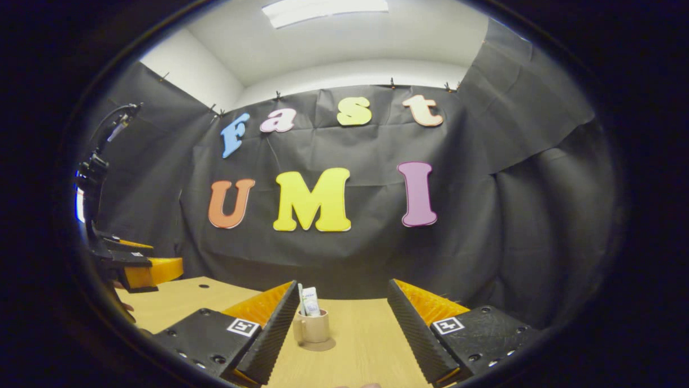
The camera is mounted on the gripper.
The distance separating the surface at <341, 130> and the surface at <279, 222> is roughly 64 cm.
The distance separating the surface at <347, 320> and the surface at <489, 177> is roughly 93 cm.
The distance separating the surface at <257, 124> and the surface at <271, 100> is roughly 31 cm.
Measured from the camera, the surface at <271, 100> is 117 cm away.
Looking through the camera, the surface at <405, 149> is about 82 cm away.
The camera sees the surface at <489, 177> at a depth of 66 cm.
